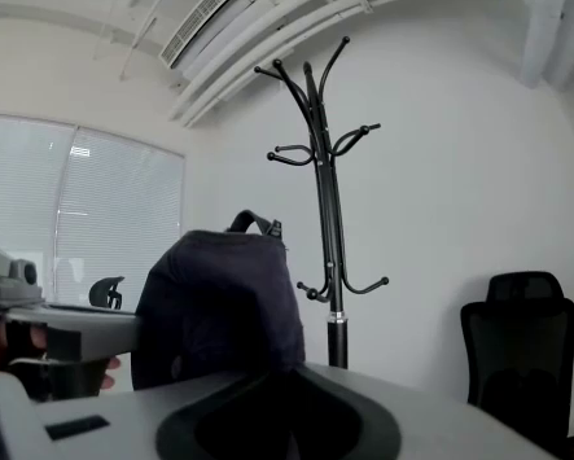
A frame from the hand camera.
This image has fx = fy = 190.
> Who is nearer to the camera, pixel (333, 276) or pixel (200, 174)?
Pixel (333, 276).
> Locate the coat stand with one point.
(327, 195)
> Which is nearer in depth, pixel (152, 226) or pixel (423, 108)?
Pixel (423, 108).
